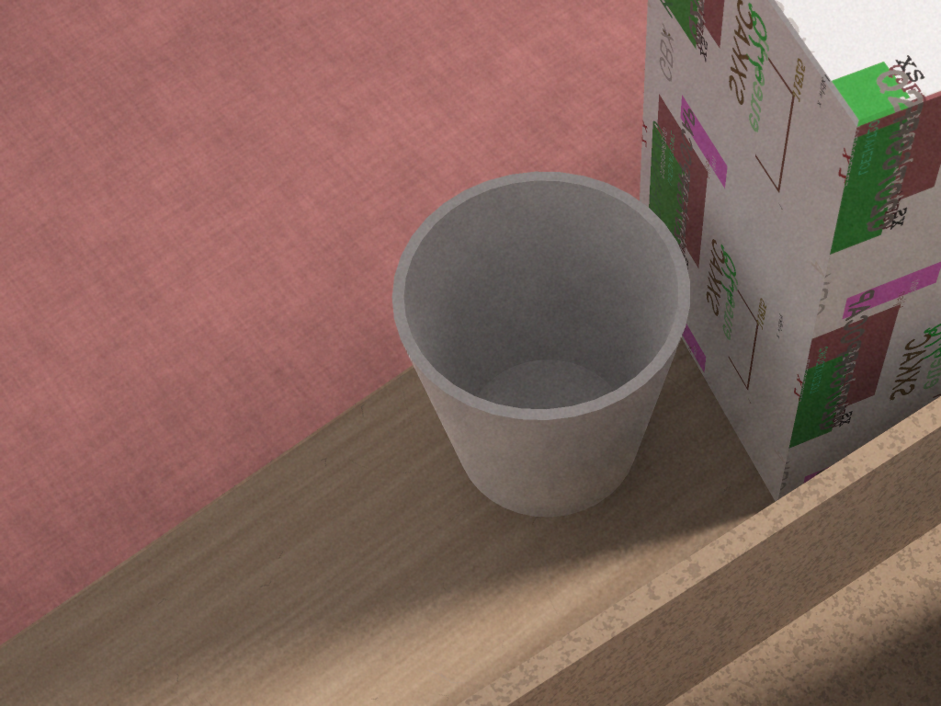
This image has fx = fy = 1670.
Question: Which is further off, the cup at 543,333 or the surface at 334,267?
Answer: surface at 334,267

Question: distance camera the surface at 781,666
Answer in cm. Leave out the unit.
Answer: 44.2

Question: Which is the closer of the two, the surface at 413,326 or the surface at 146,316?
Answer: surface at 413,326

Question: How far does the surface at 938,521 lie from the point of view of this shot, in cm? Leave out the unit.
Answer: 45.9

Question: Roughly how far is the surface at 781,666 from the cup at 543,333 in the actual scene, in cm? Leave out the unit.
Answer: 11.6

